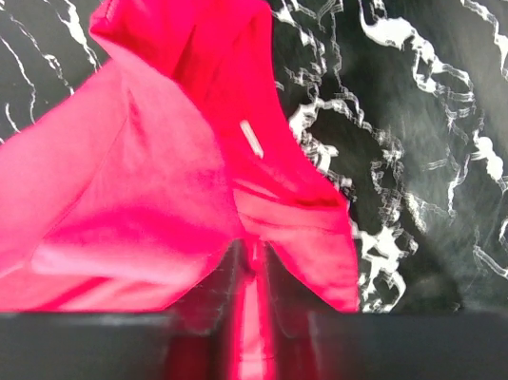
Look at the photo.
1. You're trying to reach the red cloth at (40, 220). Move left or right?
left
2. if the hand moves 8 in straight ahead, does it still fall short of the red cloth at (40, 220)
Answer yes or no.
no
